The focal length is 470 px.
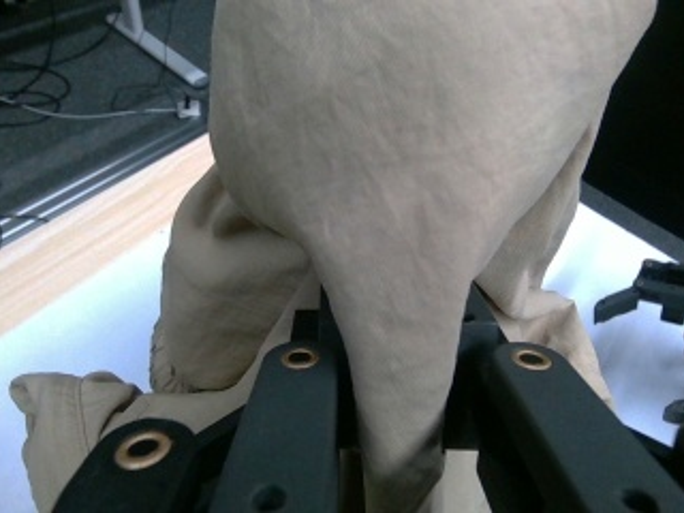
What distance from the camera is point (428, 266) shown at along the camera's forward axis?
68mm

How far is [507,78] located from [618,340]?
0.509m

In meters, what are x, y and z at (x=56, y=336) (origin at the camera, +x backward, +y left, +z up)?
(-0.393, 0.242, -0.068)

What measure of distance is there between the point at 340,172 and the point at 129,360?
0.384 meters

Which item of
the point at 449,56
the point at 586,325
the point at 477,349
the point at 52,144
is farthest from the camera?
the point at 52,144

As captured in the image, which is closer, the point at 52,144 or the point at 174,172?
the point at 174,172

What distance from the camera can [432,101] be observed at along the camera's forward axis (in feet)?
0.206

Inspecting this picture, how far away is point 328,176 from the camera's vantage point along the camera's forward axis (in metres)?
0.068

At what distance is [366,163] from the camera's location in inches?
2.61

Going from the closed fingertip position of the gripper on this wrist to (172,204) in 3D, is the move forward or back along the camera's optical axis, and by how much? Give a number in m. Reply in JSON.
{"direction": "forward", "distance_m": 0.399}

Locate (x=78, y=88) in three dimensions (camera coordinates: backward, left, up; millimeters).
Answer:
(-1496, 852, 542)

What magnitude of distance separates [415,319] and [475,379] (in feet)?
0.063

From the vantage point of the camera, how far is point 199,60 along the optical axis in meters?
1.681

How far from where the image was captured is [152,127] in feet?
4.760

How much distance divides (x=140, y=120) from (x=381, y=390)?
159.1 centimetres

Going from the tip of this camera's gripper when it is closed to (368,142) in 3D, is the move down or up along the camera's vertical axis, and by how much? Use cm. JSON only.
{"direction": "up", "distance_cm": 2.4}

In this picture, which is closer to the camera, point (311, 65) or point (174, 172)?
point (311, 65)

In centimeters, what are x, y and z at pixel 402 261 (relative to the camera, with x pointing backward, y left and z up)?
(-6.8, -0.9, -0.1)

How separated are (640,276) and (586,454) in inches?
16.25

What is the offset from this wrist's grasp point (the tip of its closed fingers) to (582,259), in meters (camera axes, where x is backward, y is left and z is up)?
(-0.423, -0.270, 0.004)

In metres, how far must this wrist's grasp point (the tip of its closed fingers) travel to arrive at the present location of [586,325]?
0.449

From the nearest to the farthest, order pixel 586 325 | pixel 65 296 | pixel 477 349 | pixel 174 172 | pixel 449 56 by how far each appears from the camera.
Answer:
1. pixel 449 56
2. pixel 477 349
3. pixel 65 296
4. pixel 586 325
5. pixel 174 172

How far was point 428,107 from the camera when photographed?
63 millimetres

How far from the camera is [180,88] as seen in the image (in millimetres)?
1568

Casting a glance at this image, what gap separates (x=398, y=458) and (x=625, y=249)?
1.921ft

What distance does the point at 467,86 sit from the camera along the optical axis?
0.062m

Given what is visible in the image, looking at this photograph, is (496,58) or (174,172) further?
(174,172)
